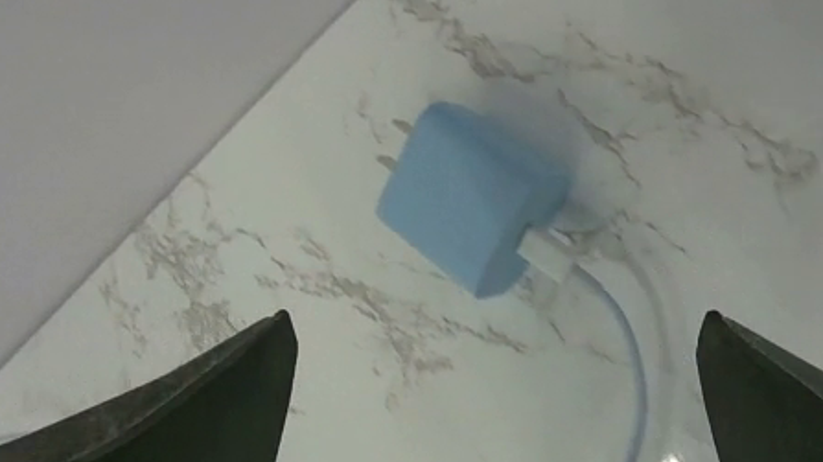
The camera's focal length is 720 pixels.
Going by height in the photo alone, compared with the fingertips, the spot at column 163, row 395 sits lower.
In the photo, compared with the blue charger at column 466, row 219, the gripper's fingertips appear lower.
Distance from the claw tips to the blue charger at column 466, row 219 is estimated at 2 inches.
